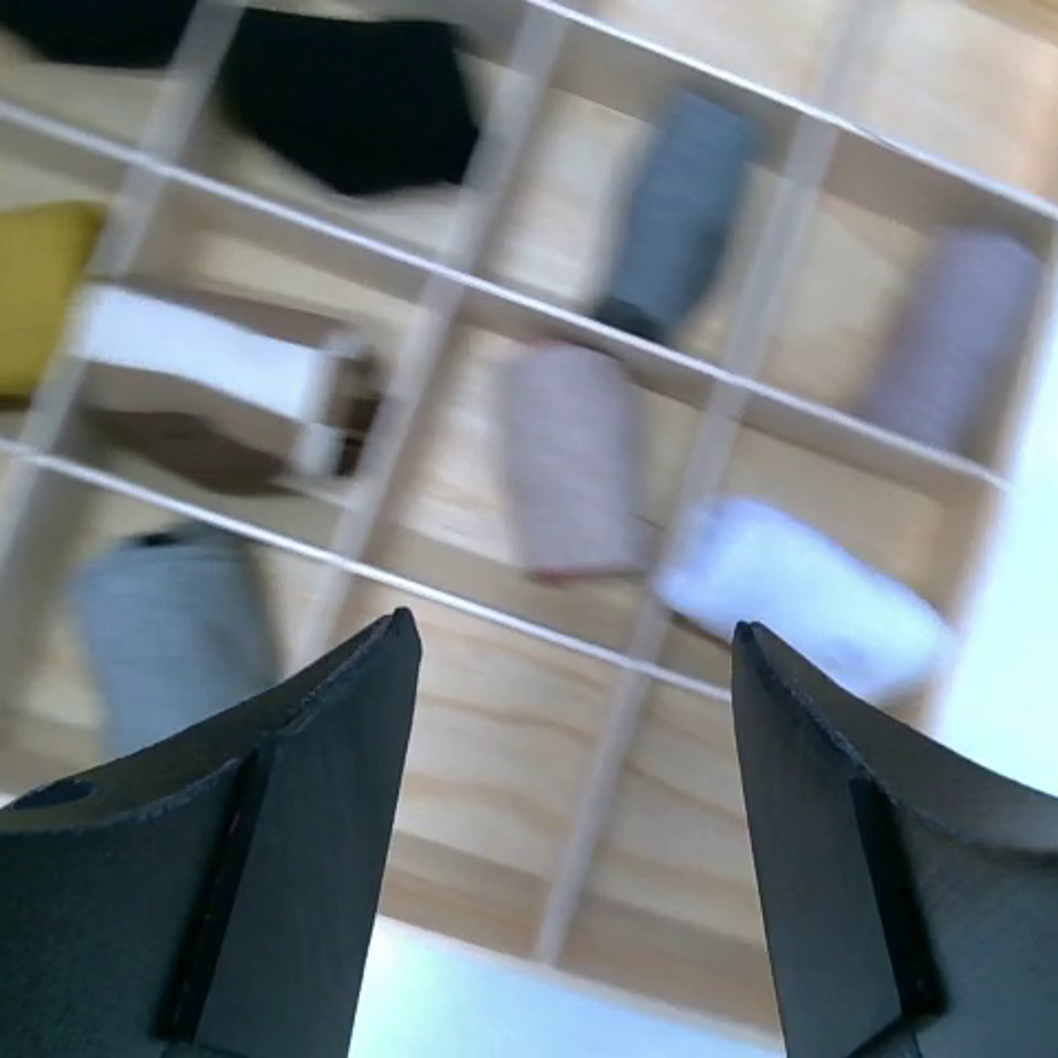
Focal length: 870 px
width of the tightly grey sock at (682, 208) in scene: 4.1 centimetres
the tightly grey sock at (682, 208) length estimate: 9.5 centimetres
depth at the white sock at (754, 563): 29.5 centimetres
